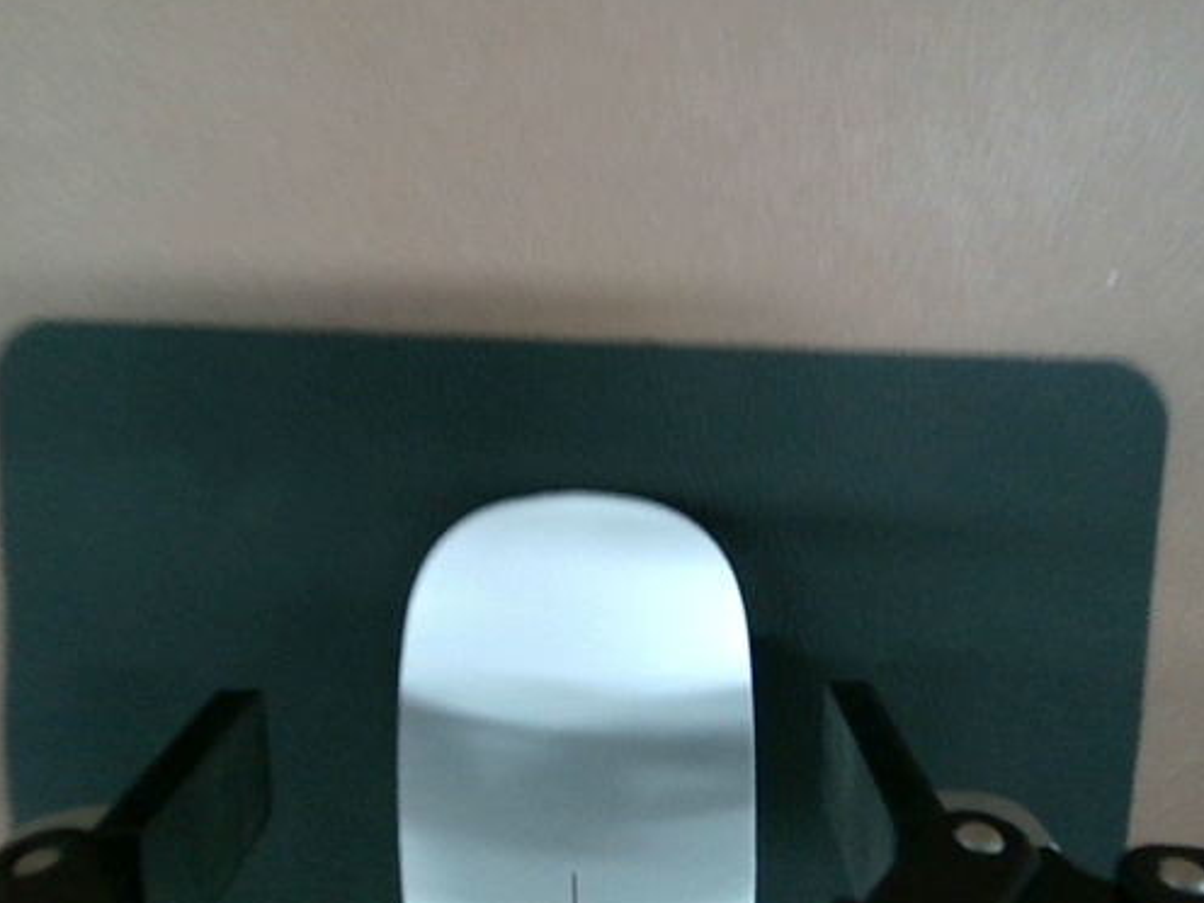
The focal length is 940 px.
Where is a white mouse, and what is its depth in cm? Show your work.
Pixel: (574, 688)
Endpoints: (399, 706), (753, 706)
Size in the image = 753 - 399 = 354 px
Real size: about 5.8 cm
Depth = focal length * real size / size in the image = 940 * 5.8 / 354 = 15.4 cm
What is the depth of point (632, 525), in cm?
16.1
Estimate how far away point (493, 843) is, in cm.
15.1
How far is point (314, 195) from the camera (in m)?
0.163
